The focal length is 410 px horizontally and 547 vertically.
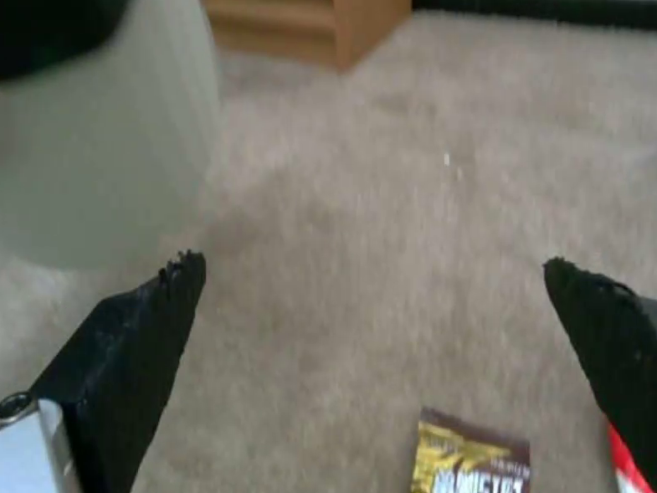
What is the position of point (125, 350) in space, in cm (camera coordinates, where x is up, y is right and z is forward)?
(-1.6, -4.2, 8.4)

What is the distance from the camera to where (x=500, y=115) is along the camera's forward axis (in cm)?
60.2

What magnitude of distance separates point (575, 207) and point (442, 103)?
0.842 ft

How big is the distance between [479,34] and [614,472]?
0.716 meters

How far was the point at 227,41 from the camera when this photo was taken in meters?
0.899

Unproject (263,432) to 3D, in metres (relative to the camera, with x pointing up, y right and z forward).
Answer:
(-0.109, -0.051, 0.315)

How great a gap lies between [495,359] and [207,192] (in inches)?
15.32

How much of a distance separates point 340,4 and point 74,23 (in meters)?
0.614

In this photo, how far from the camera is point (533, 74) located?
0.681m

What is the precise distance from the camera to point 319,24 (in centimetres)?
75.2

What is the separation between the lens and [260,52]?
2.827 ft

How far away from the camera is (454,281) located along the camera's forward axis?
39.7cm

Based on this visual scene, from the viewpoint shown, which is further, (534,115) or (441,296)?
(534,115)

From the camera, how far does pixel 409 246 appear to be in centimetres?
43.7

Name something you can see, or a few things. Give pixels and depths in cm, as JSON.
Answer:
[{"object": "wrapper", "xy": [469, 486], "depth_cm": 26.3}, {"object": "bin", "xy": [79, 135], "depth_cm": 20.1}]

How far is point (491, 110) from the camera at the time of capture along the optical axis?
616 millimetres

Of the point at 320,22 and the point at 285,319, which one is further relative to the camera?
the point at 320,22

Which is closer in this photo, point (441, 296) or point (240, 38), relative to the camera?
point (441, 296)
